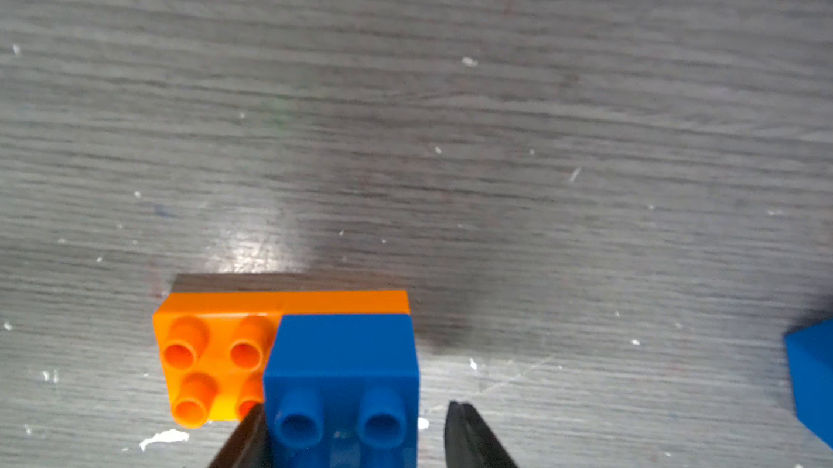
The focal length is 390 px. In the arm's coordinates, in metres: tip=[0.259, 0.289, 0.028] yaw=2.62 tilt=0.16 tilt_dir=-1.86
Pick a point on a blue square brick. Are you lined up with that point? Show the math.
Blue square brick: pixel (345, 361)
Where the gripper would land: (380, 421)
Gap right in the image ≈ -0.007 m
Gap up in the image ≈ 0.022 m
Image right, in the arm's axes = (cos(yaw), sin(yaw)) = (cos(2.62), sin(2.62)) = (-0.867, 0.498)
Image up, in the arm's axes = (-sin(yaw), cos(yaw)) = (-0.498, -0.867)
Move = gap right × image right + gap up × image up = -0.007 × (-0.867, 0.498) + 0.022 × (-0.498, -0.867) = (-0.005, -0.023) m
New position = tip + move = (0.259, 0.289) + (-0.005, -0.023) = (0.254, 0.266) m
Length of the move = √((-0.005)² + (-0.023)²) = 0.024 m
Lined up (within 0.02 m)? 0.024 ≥ 0.02, so no
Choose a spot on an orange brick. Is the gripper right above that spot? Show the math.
Orange brick: pixel (205, 354)
Where the gripper would land: (380, 421)
Gap right in the image ≈ -0.044 m
Gap up in the image ≈ 0.013 m
Image right, in the arm's axes = (cos(yaw), sin(yaw)) = (cos(2.62), sin(2.62)) = (-0.867, 0.498)
Image up, in the arm's axes = (-sin(yaw), cos(yaw)) = (-0.498, -0.867)
Move = gap right × image right + gap up × image up = -0.044 × (-0.867, 0.498) + 0.013 × (-0.498, -0.867) = (0.032, -0.033) m
New position = tip + move = (0.259, 0.289) + (0.032, -0.033) = (0.291, 0.256) m
Length of the move = √(0.032² + (-0.033)²) = 0.046 m
Lined up (within 0.02 m)? 0.046 ≥ 0.02, so no
